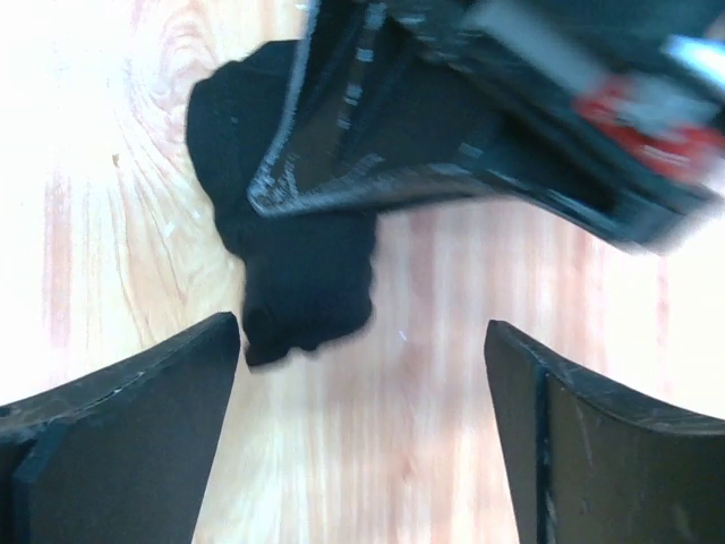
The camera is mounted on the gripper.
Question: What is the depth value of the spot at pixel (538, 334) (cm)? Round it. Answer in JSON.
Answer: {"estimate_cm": 25}

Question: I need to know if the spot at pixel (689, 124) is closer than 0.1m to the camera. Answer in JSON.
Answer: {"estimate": true}

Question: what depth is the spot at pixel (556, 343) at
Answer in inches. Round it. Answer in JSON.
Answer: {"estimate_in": 10}

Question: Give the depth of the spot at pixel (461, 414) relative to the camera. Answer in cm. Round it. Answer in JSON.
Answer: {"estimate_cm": 23}

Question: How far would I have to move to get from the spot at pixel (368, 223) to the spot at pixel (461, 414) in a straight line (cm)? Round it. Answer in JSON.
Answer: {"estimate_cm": 12}

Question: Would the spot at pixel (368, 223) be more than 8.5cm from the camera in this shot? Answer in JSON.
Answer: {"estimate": true}

